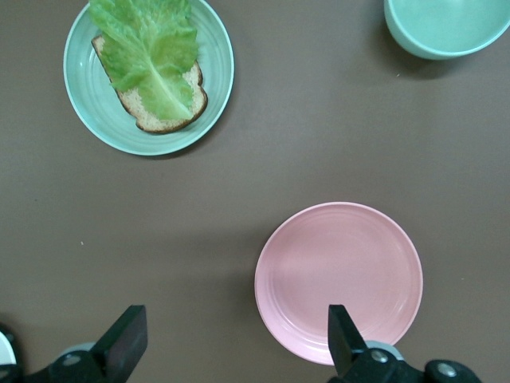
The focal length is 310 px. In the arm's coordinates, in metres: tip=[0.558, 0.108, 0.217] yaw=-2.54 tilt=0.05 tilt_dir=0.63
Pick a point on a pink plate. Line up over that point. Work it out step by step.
Pink plate: at (339, 253)
Spot straight below the gripper: (257, 228)
Gap right in the picture ≈ 0.102 m
Gap up in the picture ≈ -0.032 m
Picture right, in the arm's axes = (cos(yaw), sin(yaw)) = (cos(-2.54), sin(-2.54)) = (-0.824, -0.566)
Picture up, in the arm's axes = (-sin(yaw), cos(yaw)) = (0.566, -0.824)
Move = gap right * picture right + gap up * picture up = 0.102 * (-0.824, -0.566) + (-0.032) * (0.566, -0.824) = (-0.102, -0.031) m
Goal = tip + move = (0.558, 0.108) + (-0.102, -0.031) = (0.456, 0.077) m
Length of the move = sqrt((-0.102)^2 + (-0.031)^2) = 0.107 m
Lined up to begin with (within 0.02 m)? 0.107 >= 0.02, so no
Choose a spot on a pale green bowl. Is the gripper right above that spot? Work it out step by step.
Pale green bowl: at (436, 29)
Spot straight below the gripper: (257, 228)
Gap right in the picture ≈ 0.210 m
Gap up in the picture ≈ 0.230 m
Picture right, in the arm's axes = (cos(yaw), sin(yaw)) = (cos(-2.54), sin(-2.54)) = (-0.824, -0.566)
Picture up, in the arm's axes = (-sin(yaw), cos(yaw)) = (0.566, -0.824)
Move = gap right * picture right + gap up * picture up = 0.210 * (-0.824, -0.566) + 0.230 * (0.566, -0.824) = (-0.043, -0.308) m
Goal = tip + move = (0.558, 0.108) + (-0.043, -0.308) = (0.515, -0.200) m
Length of the move = sqrt((-0.043)^2 + (-0.308)^2) = 0.311 m
Lined up (within 0.02 m)? 0.311 >= 0.02, so no
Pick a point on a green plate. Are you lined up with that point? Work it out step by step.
Green plate: at (96, 104)
Spot straight below the gripper: (257, 228)
Gap right in the picture ≈ -0.193 m
Gap up in the picture ≈ 0.158 m
Picture right, in the arm's axes = (cos(yaw), sin(yaw)) = (cos(-2.54), sin(-2.54)) = (-0.824, -0.566)
Picture up, in the arm's axes = (-sin(yaw), cos(yaw)) = (0.566, -0.824)
Move = gap right * picture right + gap up * picture up = -0.193 * (-0.824, -0.566) + 0.158 * (0.566, -0.824) = (0.248, -0.021) m
Goal = tip + move = (0.558, 0.108) + (0.248, -0.021) = (0.806, 0.087) m
Length of the move = sqrt(0.248^2 + (-0.021)^2) = 0.249 m
Lined up (within 0.02 m)? 0.249 >= 0.02, so no
